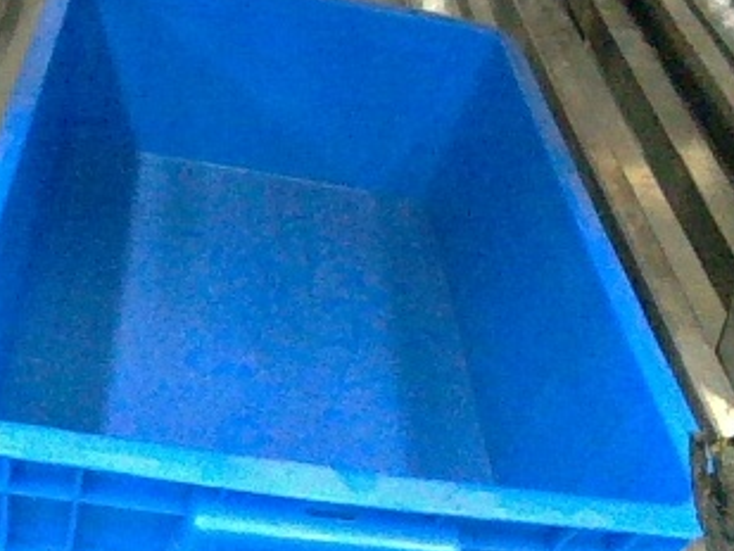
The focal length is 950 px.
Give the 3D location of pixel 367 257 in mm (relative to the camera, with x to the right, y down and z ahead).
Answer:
(-2, -14, 726)

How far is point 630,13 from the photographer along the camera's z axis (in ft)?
3.50

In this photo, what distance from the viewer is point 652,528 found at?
39.1cm

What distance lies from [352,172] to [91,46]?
0.23 m

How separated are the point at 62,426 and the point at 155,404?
59 mm

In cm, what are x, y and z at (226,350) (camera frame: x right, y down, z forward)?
(-9.3, 4.9, 62.1)

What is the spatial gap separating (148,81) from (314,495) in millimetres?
469

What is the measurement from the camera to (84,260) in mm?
657

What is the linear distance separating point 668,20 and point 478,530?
0.74m

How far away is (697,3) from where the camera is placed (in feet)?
3.42

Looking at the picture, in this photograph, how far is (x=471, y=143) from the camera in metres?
0.73

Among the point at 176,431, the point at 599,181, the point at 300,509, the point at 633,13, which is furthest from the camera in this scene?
the point at 633,13

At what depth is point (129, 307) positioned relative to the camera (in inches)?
24.86

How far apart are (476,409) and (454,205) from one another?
180mm

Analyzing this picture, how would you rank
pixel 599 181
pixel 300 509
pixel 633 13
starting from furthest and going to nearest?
pixel 633 13
pixel 599 181
pixel 300 509

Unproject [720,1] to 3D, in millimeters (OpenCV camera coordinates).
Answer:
(365, -287, 1033)

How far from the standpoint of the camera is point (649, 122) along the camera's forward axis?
2.974ft

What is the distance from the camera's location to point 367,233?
29.49 inches

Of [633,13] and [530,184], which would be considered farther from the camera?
[633,13]

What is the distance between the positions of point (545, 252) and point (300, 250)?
21.3 cm

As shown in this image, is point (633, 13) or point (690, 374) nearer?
point (690, 374)

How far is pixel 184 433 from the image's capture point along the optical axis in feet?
1.83

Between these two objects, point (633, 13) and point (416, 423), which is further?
point (633, 13)
